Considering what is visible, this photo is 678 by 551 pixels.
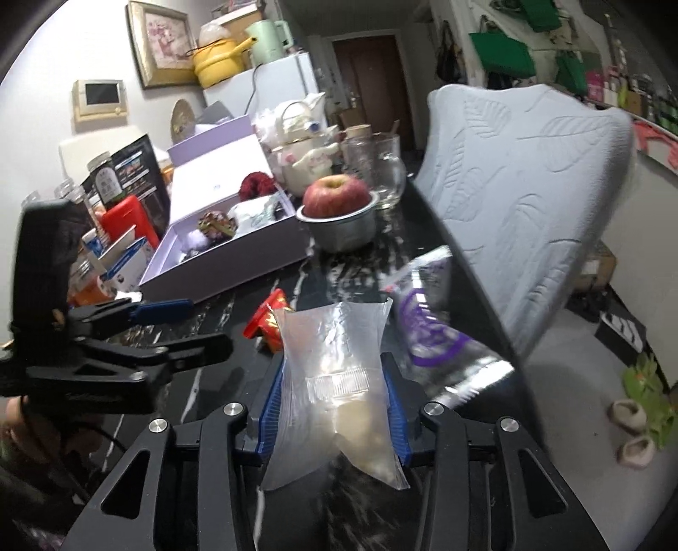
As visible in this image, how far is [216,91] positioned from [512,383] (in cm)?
136.6

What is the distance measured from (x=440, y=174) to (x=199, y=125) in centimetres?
68.8

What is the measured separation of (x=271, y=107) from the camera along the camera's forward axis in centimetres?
92.6

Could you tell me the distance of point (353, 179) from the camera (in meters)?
0.28

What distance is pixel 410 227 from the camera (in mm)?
330

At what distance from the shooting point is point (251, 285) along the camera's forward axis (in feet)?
1.00

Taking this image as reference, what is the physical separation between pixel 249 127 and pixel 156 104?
0.59m

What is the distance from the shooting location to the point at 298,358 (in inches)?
4.63

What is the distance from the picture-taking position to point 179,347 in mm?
125

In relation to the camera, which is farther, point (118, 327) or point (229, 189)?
point (229, 189)

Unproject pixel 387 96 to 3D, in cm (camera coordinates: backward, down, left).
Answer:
(-297.6, -279.8, -77.2)

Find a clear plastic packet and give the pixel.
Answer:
(339, 365)

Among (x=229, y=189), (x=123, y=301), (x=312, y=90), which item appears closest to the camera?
(x=123, y=301)

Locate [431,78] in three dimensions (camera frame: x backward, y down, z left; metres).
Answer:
(-2.224, -2.547, -1.176)

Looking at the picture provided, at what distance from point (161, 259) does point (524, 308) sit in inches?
20.42

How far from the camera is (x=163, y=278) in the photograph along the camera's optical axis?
0.885 ft

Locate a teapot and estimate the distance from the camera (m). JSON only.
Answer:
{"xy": [297, 148], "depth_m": 0.423}

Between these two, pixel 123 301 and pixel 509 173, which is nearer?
pixel 123 301

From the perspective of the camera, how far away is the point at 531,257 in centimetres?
24.8
